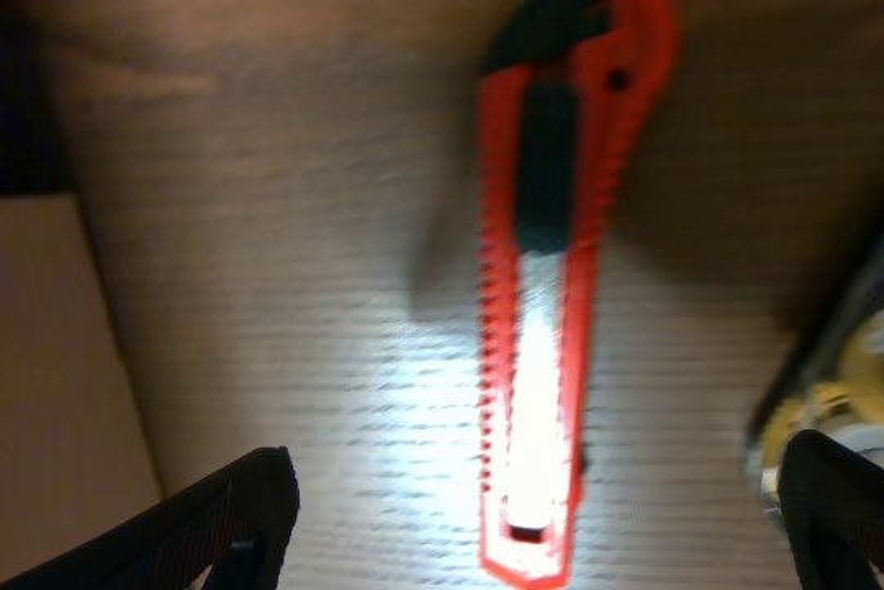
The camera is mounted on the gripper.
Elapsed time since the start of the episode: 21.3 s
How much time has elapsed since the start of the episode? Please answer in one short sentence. The elapsed time is 21.3 s.
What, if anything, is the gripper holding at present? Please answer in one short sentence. The gripper is not holding anything.
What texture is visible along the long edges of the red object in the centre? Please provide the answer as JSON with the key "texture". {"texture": "small, evenly spaced ridges"}
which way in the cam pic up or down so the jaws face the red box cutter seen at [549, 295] up
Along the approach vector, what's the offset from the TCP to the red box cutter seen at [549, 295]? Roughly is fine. about 4 cm
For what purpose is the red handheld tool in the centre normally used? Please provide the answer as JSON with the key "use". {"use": "cutting materials such as cardboard, paper or tape"}
